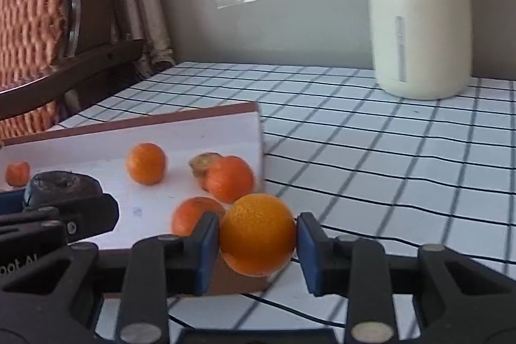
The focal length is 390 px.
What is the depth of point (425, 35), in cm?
42.1
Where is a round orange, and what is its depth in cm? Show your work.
Pixel: (257, 230)
Edge pixels: (258, 193), (258, 276)
Apparent size = 276 - 193 = 83 px
Actual size ≈ 3.0 cm
Depth = focal length * actual size / apparent size = 390 * 3.0 / 83 = 14.1 cm
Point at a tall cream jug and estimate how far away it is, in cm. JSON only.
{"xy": [421, 18], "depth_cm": 41.6}
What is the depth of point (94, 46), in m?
0.753
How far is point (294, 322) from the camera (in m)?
0.208
